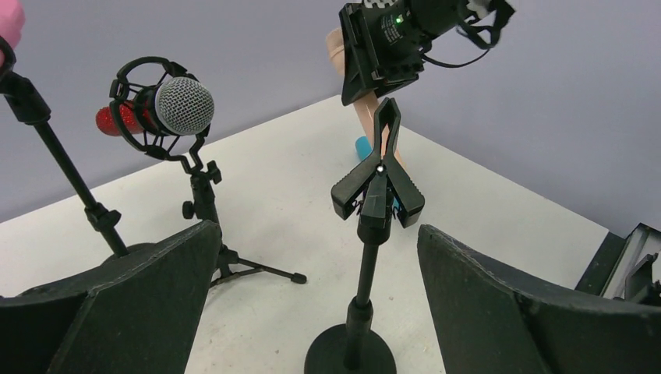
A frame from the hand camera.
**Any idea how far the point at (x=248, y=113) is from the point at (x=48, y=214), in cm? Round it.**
approx. 44 cm

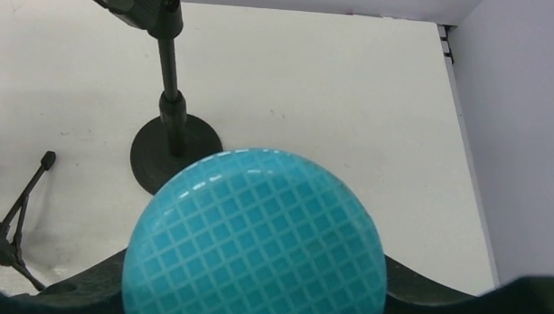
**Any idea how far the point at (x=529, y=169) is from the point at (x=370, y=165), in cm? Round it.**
approx. 20 cm

